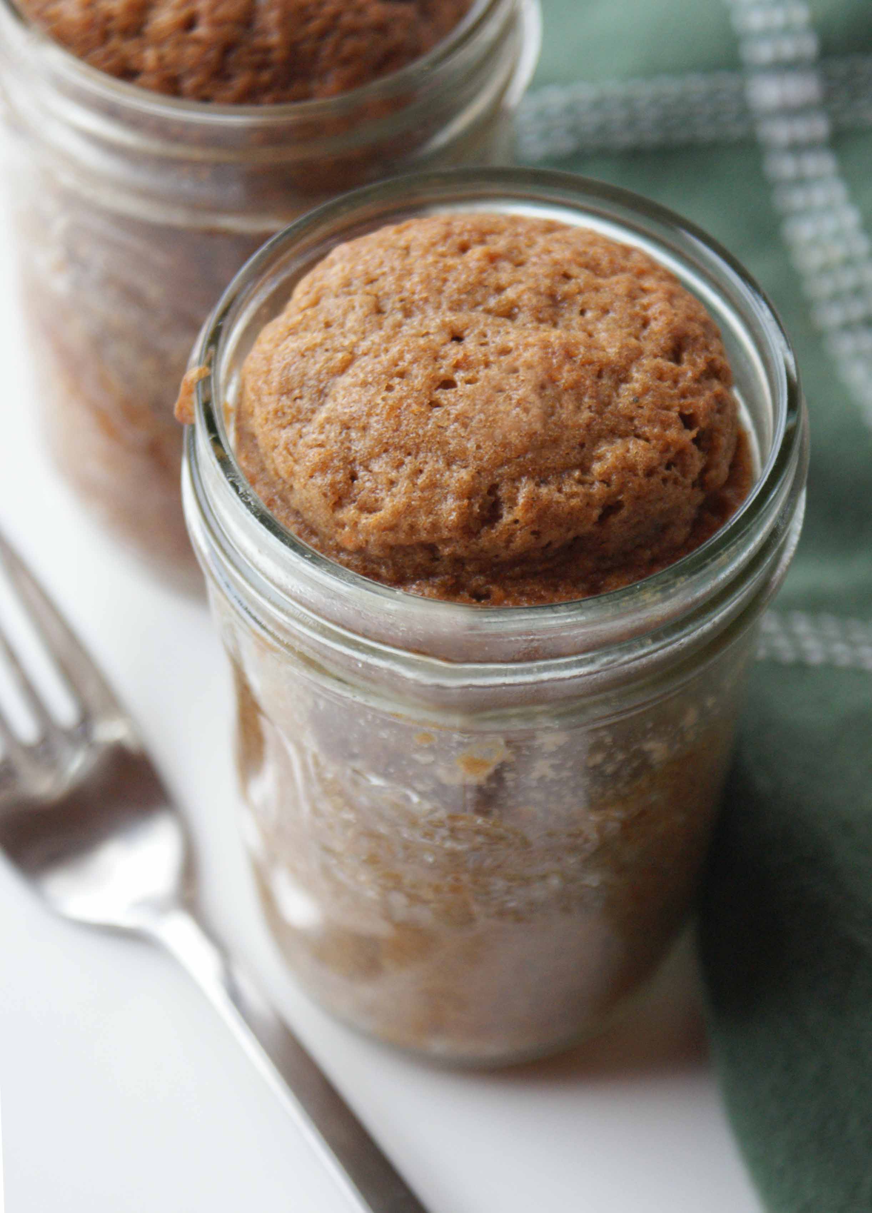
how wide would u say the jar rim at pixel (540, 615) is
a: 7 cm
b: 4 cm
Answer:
a
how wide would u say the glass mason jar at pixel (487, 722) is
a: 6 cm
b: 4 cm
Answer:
a
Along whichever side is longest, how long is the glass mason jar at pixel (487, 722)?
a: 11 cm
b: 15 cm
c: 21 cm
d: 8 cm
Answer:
a
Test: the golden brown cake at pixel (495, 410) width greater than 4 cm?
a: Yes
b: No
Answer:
a
